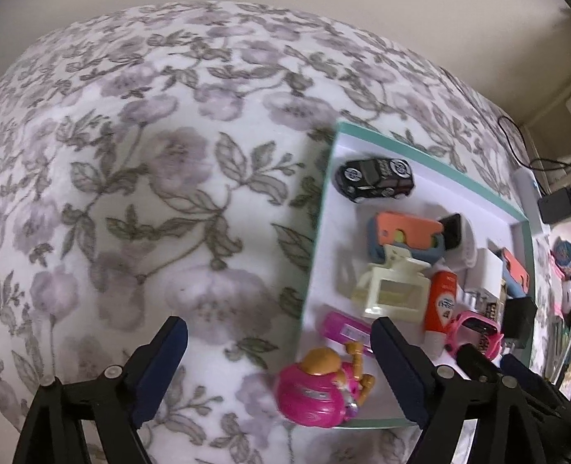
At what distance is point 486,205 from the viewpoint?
241 mm

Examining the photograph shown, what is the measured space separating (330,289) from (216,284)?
0.084 m

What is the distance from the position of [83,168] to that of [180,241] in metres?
0.136

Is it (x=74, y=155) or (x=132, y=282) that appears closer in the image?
(x=132, y=282)

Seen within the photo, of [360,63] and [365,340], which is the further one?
[360,63]

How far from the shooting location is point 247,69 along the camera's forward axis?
0.817 feet

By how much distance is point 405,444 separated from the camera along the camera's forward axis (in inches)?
5.89

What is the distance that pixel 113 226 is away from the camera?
0.174 metres

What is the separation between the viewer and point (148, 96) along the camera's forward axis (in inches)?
8.76

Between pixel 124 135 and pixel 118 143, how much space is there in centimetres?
1.1

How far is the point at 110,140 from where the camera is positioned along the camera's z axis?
0.198 meters

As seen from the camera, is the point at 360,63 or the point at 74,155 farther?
the point at 360,63

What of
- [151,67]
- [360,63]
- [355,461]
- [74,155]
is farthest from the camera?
[360,63]

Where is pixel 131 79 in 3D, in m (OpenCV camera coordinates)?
(-0.183, -0.189, 0.227)

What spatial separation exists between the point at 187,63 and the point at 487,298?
1.376ft

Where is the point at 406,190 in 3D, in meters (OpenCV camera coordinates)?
(0.107, -0.038, 0.208)

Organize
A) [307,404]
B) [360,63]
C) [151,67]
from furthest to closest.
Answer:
[360,63] → [151,67] → [307,404]

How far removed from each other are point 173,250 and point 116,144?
0.130 meters

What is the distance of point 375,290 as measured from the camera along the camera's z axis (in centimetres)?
15.6

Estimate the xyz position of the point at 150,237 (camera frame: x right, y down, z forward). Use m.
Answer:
(-0.104, 0.003, 0.177)

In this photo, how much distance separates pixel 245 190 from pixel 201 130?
77 mm

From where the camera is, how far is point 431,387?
6.2cm

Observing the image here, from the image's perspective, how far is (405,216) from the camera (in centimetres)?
19.2
